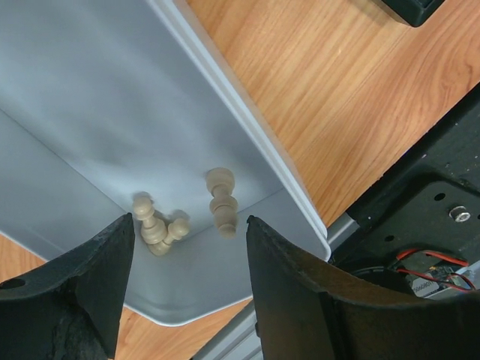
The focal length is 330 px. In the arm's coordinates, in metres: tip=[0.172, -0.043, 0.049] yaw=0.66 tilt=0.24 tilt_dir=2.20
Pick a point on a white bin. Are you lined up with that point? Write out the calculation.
White bin: at (58, 106)
Where the gripper would land: (190, 168)
Gap right in the image ≈ -0.065 m
Gap up in the image ≈ 0.037 m
Image right, in the arm's axes = (cos(yaw), sin(yaw)) = (cos(0.66), sin(0.66)) = (0.790, 0.613)
Image up, in the arm's axes = (-sin(yaw), cos(yaw)) = (-0.613, 0.790)
Move = gap right * image right + gap up * image up = -0.065 * (0.790, 0.613) + 0.037 * (-0.613, 0.790) = (-0.074, -0.011) m
Goal = tip + move = (0.172, -0.043) + (-0.074, -0.011) = (0.098, -0.054) m
Distance to move = sqrt((-0.074)^2 + (-0.011)^2) = 0.075 m
Lined up (within 0.02 m)? 0.075 >= 0.02, so no
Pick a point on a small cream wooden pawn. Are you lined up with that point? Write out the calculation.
Small cream wooden pawn: at (219, 179)
Where the gripper would land: (190, 168)
Gap right in the image ≈ 0.016 m
Gap up in the image ≈ -0.002 m
Image right, in the arm's axes = (cos(yaw), sin(yaw)) = (cos(0.66), sin(0.66)) = (0.790, 0.613)
Image up, in the arm's axes = (-sin(yaw), cos(yaw)) = (-0.613, 0.790)
Move = gap right * image right + gap up * image up = 0.016 * (0.790, 0.613) + (-0.002) * (-0.613, 0.790) = (0.014, 0.008) m
Goal = tip + move = (0.172, -0.043) + (0.014, 0.008) = (0.186, -0.035) m
Distance to move = sqrt(0.014^2 + 0.008^2) = 0.016 m
Lined up (within 0.02 m)? 0.016 < 0.02, so yes
